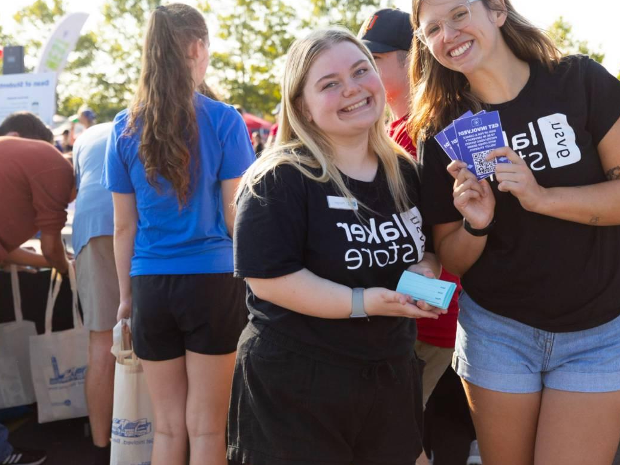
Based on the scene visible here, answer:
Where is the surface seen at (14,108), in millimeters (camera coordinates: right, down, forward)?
(-2104, -883, 6584)

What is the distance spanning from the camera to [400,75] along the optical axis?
126 inches

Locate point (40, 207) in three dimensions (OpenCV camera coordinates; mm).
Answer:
(-1180, -109, 4042)

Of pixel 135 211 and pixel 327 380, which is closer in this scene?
pixel 327 380

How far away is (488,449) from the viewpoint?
2285mm

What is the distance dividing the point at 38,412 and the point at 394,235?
3079mm

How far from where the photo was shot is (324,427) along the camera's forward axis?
2.04 m

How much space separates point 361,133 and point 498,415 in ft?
2.51

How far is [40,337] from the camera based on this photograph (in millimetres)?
4569

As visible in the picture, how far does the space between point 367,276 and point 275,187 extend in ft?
0.94

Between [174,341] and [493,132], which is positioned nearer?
[493,132]

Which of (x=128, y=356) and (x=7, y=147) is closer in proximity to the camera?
(x=128, y=356)

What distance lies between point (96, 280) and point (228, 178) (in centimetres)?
129

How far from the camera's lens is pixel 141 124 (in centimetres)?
307

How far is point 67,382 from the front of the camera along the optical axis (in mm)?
4613

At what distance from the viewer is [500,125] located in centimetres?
209

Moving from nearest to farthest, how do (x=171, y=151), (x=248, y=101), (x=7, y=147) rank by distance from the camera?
(x=171, y=151) < (x=7, y=147) < (x=248, y=101)

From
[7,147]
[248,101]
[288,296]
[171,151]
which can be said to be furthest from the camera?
[248,101]

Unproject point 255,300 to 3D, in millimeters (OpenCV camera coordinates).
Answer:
(-130, 162, 2166)

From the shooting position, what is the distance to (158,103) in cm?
302

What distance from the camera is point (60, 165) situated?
4.07 m

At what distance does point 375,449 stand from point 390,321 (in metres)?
0.30

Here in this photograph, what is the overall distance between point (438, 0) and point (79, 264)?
99.4 inches
